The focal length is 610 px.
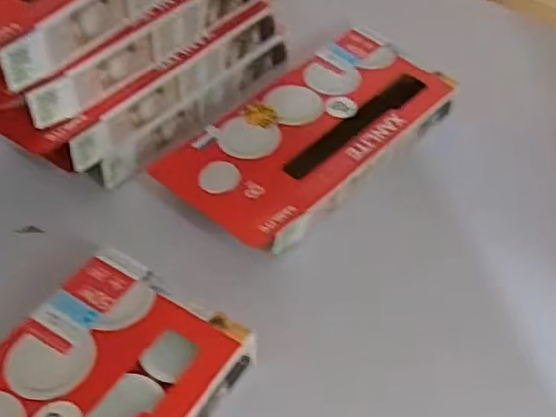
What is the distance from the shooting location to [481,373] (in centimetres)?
65.1

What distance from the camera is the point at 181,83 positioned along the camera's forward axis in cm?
76.9

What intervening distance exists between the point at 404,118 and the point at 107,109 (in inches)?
14.18

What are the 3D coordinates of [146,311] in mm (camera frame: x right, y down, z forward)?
(-122, 95, 576)

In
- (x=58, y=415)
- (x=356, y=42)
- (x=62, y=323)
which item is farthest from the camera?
(x=356, y=42)

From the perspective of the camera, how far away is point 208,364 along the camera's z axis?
0.55m

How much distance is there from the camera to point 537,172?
2.333 feet

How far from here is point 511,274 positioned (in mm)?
682

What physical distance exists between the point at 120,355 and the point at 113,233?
8.43 inches

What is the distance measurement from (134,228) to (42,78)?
0.20 m

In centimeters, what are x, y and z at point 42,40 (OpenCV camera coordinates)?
(-22.2, -15.8, 59.0)

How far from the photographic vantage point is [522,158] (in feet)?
2.33

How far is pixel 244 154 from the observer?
0.73m

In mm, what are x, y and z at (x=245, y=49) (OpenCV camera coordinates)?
(-44, -219, 847)

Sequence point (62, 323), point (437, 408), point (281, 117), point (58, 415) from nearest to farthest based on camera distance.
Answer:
1. point (58, 415)
2. point (62, 323)
3. point (437, 408)
4. point (281, 117)

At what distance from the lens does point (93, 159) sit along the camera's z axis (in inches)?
27.45

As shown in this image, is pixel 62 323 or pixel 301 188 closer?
pixel 62 323

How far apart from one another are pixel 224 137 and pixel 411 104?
0.813 feet

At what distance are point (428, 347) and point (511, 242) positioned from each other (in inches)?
6.01

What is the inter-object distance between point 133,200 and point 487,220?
42.4cm

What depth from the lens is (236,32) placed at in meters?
0.81

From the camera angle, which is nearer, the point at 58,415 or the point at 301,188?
the point at 58,415
